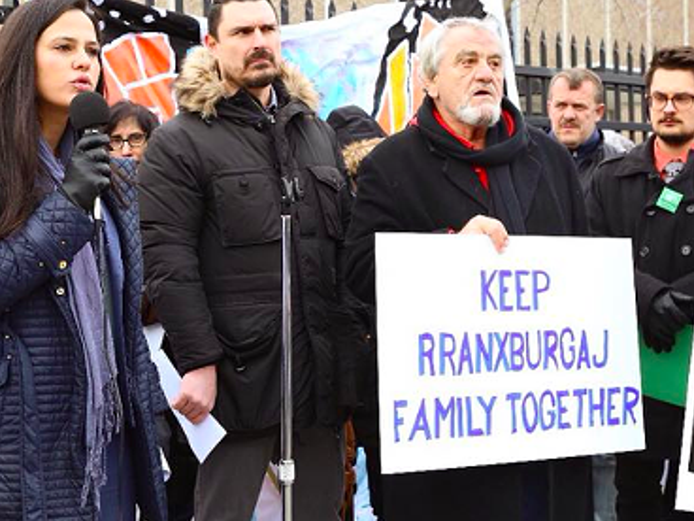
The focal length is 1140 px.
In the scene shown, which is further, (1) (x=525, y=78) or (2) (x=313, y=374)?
(1) (x=525, y=78)

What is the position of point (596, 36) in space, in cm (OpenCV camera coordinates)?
(402, -360, 1840)

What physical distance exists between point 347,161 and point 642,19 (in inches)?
627

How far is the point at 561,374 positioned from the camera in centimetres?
342

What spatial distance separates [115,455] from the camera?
9.52 ft

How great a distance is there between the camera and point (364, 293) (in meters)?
3.46

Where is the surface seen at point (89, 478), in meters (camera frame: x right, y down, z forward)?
(-0.60, 0.51, 2.68)

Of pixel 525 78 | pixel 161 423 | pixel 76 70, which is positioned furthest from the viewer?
pixel 525 78

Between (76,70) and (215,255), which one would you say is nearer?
(76,70)

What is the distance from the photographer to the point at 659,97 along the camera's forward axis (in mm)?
4477

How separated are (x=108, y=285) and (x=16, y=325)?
0.29 meters

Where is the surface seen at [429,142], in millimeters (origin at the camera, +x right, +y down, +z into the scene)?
(248, -357, 3462)

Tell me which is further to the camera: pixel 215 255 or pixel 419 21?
pixel 419 21

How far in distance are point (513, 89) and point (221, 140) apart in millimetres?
2811

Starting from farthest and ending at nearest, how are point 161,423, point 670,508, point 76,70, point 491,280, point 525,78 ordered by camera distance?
point 525,78 → point 670,508 → point 161,423 → point 491,280 → point 76,70

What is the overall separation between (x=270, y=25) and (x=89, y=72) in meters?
1.14

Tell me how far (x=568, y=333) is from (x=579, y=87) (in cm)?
236

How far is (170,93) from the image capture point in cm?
536

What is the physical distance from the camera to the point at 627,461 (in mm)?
4532

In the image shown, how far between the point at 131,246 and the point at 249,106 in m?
0.93

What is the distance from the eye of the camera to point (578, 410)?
11.3ft

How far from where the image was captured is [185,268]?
3509mm

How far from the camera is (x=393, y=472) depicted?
125 inches
